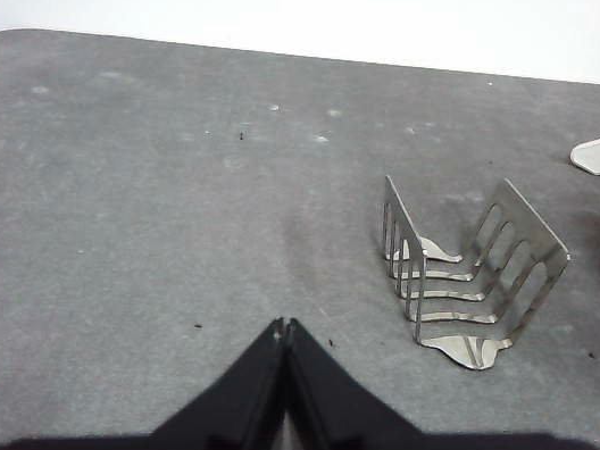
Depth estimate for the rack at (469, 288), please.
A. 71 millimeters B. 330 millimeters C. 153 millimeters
B
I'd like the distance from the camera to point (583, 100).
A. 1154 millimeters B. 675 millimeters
B
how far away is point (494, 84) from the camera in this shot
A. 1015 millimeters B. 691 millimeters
B
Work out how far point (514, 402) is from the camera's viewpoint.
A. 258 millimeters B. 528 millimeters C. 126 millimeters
A
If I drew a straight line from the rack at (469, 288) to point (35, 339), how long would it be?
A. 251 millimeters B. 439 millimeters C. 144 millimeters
A
